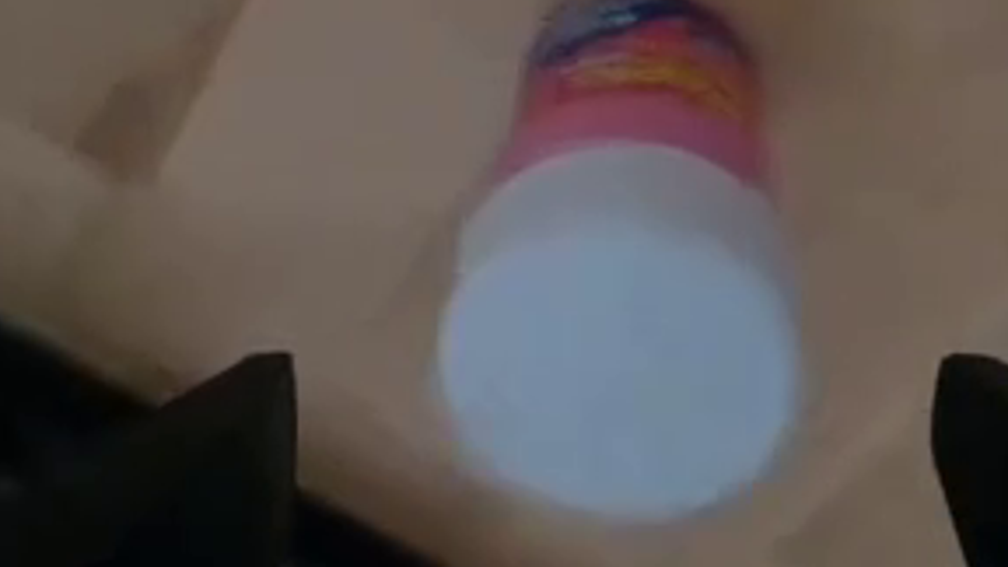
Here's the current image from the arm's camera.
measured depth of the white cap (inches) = 5
